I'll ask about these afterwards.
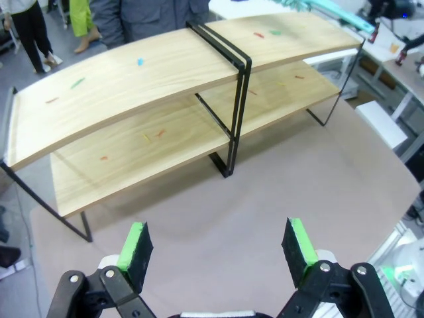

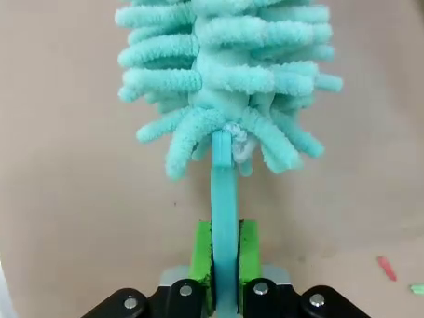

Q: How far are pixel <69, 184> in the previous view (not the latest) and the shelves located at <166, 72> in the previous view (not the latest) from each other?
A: It's about 12.5 inches.
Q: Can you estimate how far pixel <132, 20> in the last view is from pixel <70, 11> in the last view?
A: Looks like 8.9 inches.
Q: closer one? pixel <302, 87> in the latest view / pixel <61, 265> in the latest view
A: Pixel <302, 87> in the latest view, by the look of it.
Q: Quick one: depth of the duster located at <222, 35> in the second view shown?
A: Estimated at 3.6 inches.
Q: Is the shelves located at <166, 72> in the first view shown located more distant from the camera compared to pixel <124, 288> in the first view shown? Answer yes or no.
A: yes
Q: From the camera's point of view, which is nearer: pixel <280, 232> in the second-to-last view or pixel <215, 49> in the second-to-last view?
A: Pixel <215, 49> in the second-to-last view, by the look of it.
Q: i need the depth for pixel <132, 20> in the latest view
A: 4.2 inches from the camera.
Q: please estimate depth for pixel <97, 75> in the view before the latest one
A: Looks like 14.6 inches.
